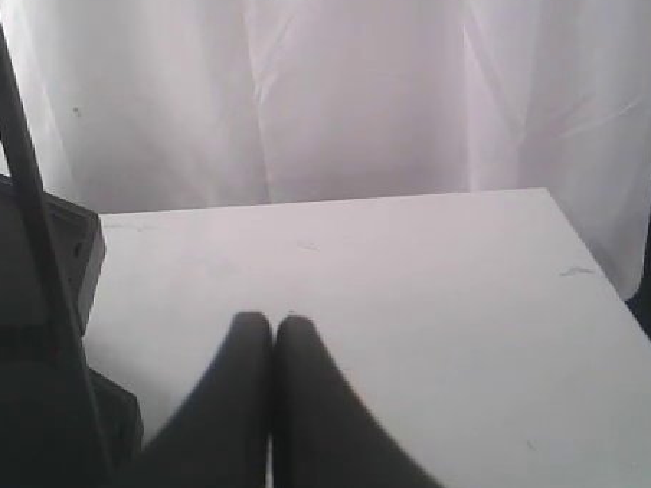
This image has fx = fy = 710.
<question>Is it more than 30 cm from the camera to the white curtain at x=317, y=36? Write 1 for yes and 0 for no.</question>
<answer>1</answer>
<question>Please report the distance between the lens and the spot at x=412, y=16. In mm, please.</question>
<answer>753 mm</answer>
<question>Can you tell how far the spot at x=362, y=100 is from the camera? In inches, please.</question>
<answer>31.5 in</answer>
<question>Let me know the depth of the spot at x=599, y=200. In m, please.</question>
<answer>0.863 m</answer>
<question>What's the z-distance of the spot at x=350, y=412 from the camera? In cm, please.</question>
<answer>8.9 cm</answer>
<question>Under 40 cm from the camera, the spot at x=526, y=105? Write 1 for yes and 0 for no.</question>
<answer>0</answer>
